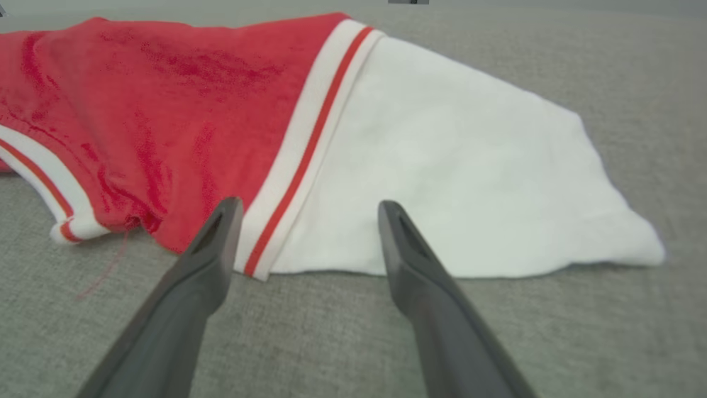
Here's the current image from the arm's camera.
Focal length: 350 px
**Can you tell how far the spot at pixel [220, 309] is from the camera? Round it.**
about 0.11 meters

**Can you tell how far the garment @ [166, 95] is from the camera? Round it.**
about 0.14 meters

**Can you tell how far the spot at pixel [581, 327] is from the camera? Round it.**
about 0.10 meters

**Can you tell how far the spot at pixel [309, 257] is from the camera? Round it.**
about 0.11 meters

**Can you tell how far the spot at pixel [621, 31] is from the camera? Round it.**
about 0.23 meters

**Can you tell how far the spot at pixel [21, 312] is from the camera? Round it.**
about 0.11 meters

